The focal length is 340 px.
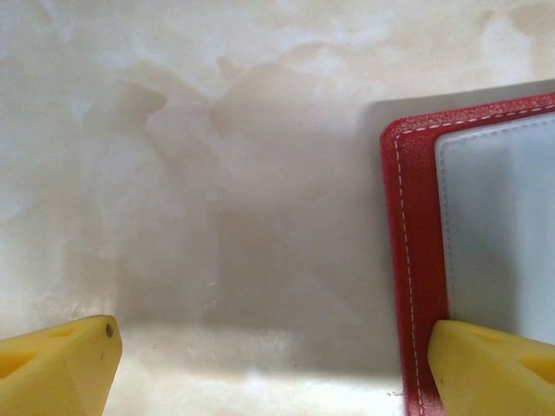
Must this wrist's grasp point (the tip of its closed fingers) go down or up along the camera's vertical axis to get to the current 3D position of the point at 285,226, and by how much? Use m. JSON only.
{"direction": "up", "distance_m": 0.030}

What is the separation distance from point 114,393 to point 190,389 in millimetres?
26

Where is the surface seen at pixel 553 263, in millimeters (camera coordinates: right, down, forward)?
(71, 13, 85)

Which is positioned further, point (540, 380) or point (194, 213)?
point (194, 213)

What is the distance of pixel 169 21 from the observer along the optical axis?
85mm

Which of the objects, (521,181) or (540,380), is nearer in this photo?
(540,380)

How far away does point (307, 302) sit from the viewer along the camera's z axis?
9.7cm

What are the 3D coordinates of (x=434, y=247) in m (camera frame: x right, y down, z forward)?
(0.042, 0.010, 0.088)

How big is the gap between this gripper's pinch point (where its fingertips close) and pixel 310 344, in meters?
0.013

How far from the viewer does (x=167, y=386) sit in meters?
0.106

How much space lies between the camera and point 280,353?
3.96 inches

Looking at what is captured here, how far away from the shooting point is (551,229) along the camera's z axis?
8.4cm

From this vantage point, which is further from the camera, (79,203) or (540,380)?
(79,203)

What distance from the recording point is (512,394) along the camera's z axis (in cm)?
6.4

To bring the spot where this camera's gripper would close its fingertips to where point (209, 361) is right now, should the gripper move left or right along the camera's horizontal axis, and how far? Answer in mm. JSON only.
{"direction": "left", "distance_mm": 20}

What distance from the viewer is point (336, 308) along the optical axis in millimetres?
97

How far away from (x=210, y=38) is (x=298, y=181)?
4.2 centimetres

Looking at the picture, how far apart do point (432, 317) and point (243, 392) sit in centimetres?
6.0

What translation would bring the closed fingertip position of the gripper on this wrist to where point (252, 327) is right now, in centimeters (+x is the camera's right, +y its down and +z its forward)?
(-0.6, 0.0, 0.6)

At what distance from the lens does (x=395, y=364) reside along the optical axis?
98mm

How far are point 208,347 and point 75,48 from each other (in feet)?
0.298

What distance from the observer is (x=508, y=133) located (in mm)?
81

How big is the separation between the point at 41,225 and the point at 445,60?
0.118m

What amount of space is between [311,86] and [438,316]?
0.229 ft

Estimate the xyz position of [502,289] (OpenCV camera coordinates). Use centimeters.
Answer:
(6.0, 2.1, 8.8)
